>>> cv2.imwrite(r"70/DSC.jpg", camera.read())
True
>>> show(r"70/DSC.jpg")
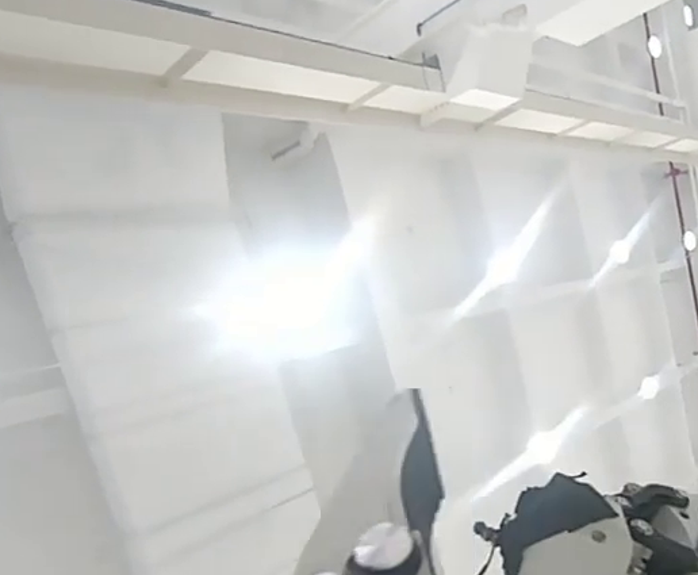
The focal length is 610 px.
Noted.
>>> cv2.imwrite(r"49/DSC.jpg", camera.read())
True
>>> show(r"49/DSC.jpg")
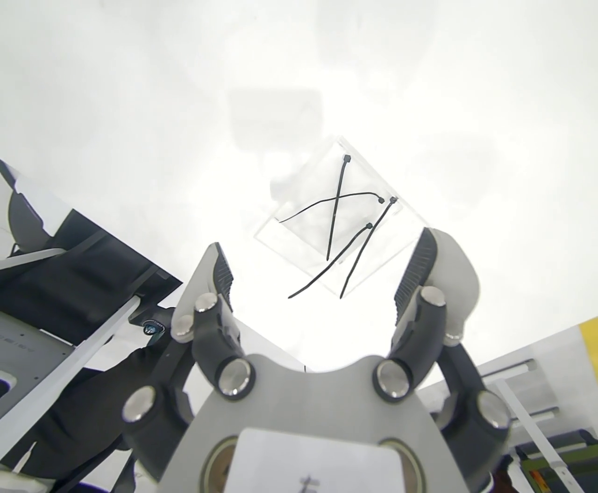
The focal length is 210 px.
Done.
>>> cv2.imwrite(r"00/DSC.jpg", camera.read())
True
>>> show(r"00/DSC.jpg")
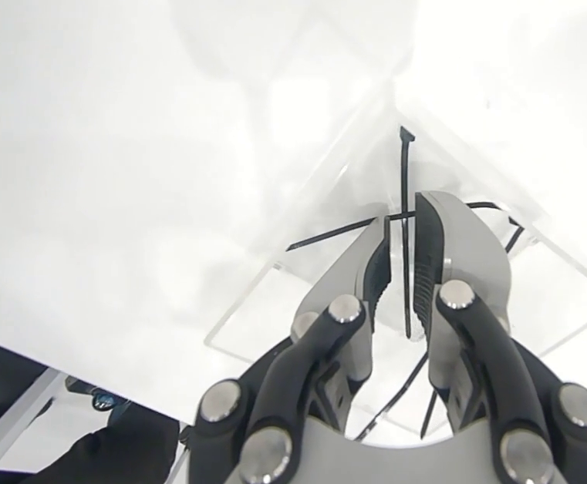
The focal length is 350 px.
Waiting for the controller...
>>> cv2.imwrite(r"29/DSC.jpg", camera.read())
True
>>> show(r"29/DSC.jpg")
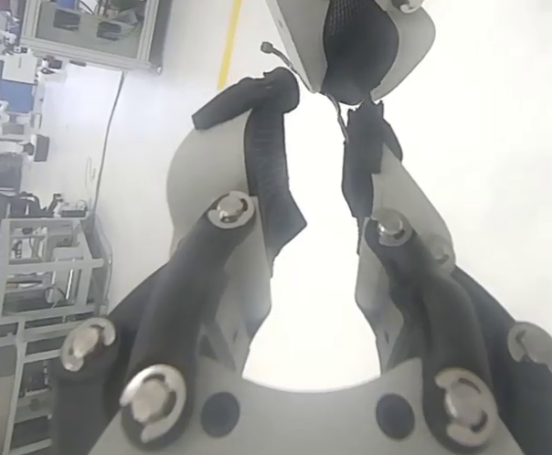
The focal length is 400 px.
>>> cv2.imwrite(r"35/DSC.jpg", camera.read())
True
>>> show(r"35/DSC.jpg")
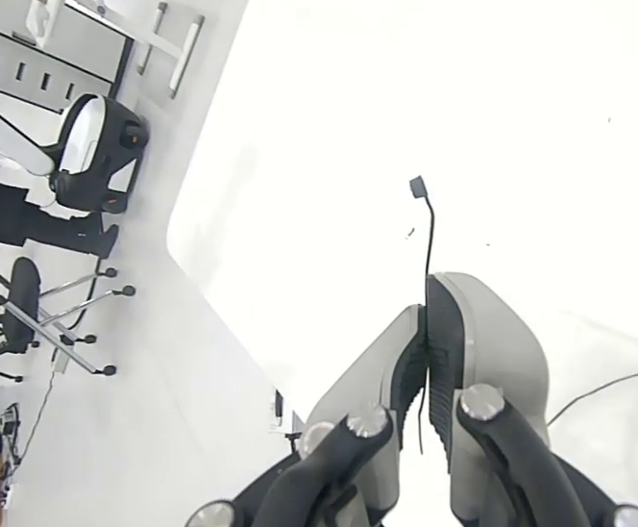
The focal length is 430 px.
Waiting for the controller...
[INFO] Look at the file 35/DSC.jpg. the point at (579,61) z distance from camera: 0.9 ft
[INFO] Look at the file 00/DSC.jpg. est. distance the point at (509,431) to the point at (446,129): 0.3 ft
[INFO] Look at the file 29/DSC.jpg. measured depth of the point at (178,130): 8.9 ft
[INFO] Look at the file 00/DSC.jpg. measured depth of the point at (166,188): 0.5 ft
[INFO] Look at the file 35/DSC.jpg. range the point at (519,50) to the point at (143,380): 8.2 ft
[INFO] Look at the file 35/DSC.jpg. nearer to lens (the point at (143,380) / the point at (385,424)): the point at (385,424)
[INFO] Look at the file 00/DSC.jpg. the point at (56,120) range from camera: 0.5 ft
